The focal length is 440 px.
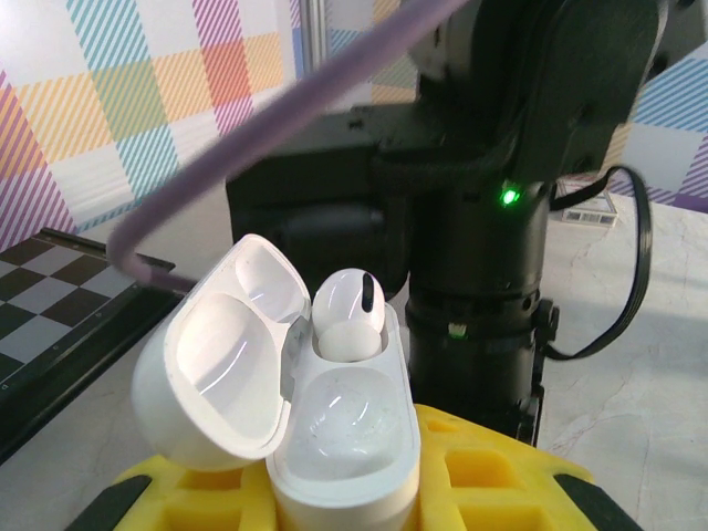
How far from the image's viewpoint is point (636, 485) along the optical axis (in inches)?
10.83

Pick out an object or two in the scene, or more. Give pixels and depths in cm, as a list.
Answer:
- open white case [343, 443]: 6.1 cm

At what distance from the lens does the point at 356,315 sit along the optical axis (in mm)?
82

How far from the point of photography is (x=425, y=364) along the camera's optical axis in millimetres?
193

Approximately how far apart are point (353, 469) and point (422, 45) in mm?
141

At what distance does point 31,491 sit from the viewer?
0.277m

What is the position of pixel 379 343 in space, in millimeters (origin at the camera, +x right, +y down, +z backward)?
(6, 14, -82)

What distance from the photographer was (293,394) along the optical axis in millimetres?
68

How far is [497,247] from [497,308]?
26 mm

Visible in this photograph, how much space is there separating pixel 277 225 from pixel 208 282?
7.7 centimetres

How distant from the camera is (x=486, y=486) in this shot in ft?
0.221

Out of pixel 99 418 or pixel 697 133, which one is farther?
pixel 697 133

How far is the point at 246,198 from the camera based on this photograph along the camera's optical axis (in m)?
0.141

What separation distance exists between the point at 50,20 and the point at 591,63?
22.74 inches

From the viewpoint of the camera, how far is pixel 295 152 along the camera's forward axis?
0.135 meters

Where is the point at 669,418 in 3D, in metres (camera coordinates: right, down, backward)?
(0.235, 0.111, -0.313)

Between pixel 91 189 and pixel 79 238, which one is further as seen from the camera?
pixel 91 189

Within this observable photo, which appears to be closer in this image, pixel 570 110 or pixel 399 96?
pixel 570 110
